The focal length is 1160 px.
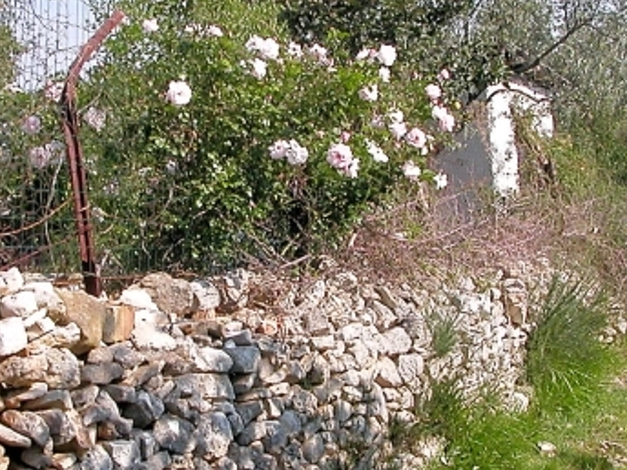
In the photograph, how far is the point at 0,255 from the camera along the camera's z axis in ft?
19.5

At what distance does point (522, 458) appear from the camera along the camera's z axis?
802 cm

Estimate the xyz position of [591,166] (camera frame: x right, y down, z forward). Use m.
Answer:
(3.45, -0.84, 14.75)

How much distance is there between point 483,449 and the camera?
311 inches

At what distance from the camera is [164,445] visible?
5.22m

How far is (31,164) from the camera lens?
20.7 ft

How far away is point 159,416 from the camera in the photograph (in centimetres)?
527

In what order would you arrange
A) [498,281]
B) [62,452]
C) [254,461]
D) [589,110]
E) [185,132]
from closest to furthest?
1. [62,452]
2. [254,461]
3. [185,132]
4. [498,281]
5. [589,110]

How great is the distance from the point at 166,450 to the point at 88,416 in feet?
1.70

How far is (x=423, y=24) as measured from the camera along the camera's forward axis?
11968 mm

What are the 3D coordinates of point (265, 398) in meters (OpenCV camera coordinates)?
(-0.26, 0.87, 6.15)

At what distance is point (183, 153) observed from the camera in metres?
6.97

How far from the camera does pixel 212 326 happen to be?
6107mm

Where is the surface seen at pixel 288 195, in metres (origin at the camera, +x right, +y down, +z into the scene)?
(-0.16, -0.25, 7.57)

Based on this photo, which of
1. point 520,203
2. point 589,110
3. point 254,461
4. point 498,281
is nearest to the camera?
point 254,461

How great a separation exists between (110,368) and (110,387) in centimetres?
10

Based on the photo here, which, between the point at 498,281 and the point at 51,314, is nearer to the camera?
the point at 51,314

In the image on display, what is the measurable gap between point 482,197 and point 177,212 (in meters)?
5.06

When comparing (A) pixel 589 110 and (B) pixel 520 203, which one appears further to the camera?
(A) pixel 589 110

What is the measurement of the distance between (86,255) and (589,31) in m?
11.4

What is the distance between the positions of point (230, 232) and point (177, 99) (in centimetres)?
87

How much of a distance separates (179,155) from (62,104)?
1.19 m

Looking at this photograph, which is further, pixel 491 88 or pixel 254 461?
pixel 491 88
